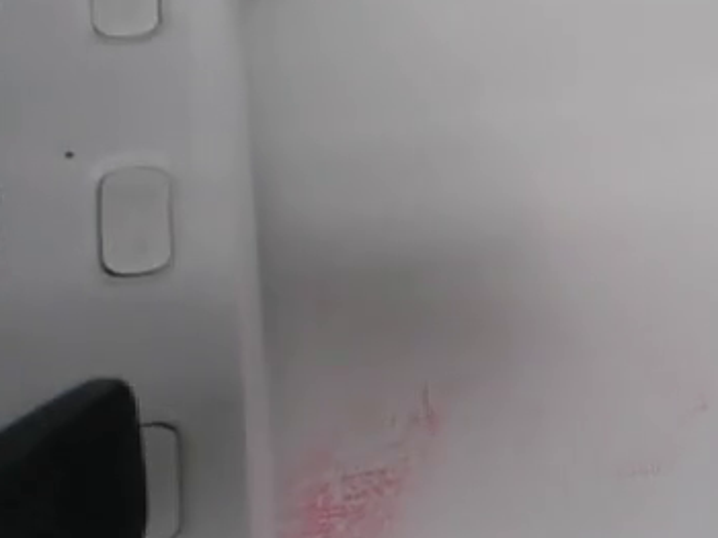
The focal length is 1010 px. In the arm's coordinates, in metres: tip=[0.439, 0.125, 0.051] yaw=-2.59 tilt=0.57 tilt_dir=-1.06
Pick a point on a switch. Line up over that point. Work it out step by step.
Switch: at (136, 224)
Spot straight below the gripper: (468, 484)
Offset right in the picture ≈ -0.056 m
Offset up in the picture ≈ 0.041 m
Picture right, in the arm's axes = (cos(yaw), sin(yaw)) = (cos(-2.59), sin(-2.59)) = (-0.852, -0.524)
Picture up, in the arm's axes = (-sin(yaw), cos(yaw)) = (0.524, -0.852)
Move = offset right × picture right + offset up × picture up = -0.056 × (-0.852, -0.524) + 0.041 × (0.524, -0.852) = (0.069, -0.006) m
Target = tip + move = (0.439, 0.125) + (0.069, -0.006) = (0.508, 0.119) m
Length of the move = √(0.069² + (-0.006)²) = 0.069 m
Lined up before moving (within 0.02 m)? 0.069 ≥ 0.02, so no
